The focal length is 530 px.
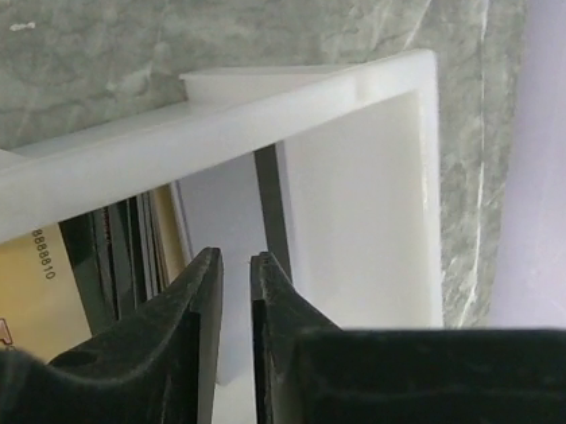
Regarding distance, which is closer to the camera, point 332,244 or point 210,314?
point 210,314

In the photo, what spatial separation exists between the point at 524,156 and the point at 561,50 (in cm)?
8.6

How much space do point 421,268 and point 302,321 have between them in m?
0.093

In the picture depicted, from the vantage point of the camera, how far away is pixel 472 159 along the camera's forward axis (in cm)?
35.1

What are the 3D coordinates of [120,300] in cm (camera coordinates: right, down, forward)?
(-5.5, 3.0, 17.7)

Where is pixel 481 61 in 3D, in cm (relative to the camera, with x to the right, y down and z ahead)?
(12.5, -9.5, 33.6)

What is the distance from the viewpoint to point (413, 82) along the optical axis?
14.6 cm

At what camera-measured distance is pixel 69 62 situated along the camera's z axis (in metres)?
0.159

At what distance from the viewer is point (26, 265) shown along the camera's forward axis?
14.9 centimetres

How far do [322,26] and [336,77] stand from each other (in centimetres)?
11.5

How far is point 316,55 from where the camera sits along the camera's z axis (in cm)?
23.3

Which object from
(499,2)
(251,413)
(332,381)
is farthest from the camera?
(499,2)

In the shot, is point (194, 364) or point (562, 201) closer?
point (194, 364)

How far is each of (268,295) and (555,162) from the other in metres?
0.387

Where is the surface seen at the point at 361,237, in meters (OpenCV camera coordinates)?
(0.028, 0.009, 0.192)

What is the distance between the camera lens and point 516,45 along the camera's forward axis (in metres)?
0.367

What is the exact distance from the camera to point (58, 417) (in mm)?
41

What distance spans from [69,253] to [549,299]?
15.83 inches

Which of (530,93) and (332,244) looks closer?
(332,244)

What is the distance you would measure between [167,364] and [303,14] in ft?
0.606

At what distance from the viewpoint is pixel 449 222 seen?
0.346m

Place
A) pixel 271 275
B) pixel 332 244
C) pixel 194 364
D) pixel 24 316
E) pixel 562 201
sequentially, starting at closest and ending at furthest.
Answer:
pixel 194 364
pixel 271 275
pixel 24 316
pixel 332 244
pixel 562 201

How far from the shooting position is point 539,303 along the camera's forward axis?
44.8 centimetres
